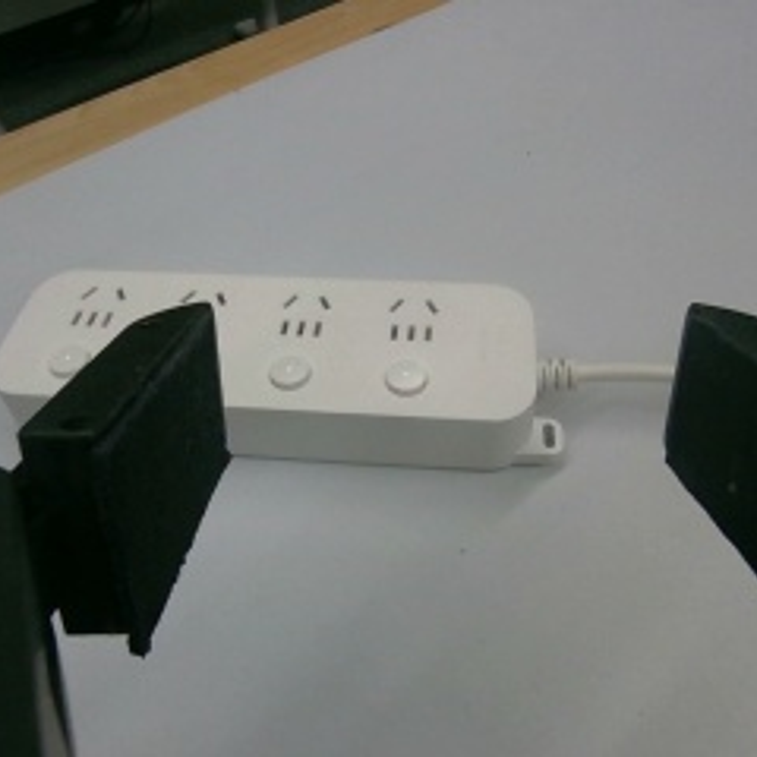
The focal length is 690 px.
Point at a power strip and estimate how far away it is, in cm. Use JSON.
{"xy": [329, 370], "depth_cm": 24.7}
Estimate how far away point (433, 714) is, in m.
0.20
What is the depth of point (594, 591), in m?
0.22
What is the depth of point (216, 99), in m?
0.43
